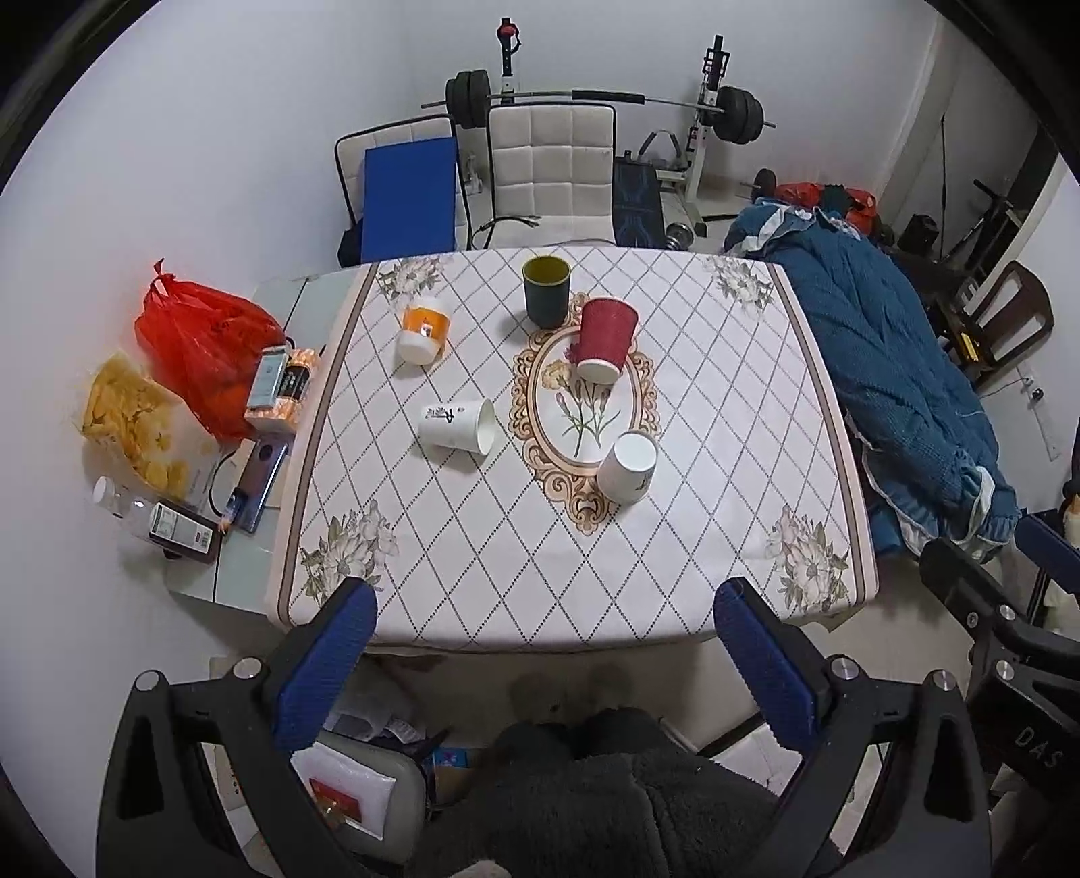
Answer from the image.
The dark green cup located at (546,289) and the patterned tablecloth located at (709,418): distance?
30.2 centimeters.
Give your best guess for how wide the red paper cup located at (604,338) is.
7.6 centimeters.
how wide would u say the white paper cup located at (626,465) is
6.0 centimeters.
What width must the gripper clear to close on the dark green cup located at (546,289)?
6.5 centimeters.
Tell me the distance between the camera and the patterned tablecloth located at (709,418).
57.4 centimeters.
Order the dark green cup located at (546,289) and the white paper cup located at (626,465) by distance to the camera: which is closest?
The white paper cup.
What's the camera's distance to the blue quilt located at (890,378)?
97.1 centimeters.
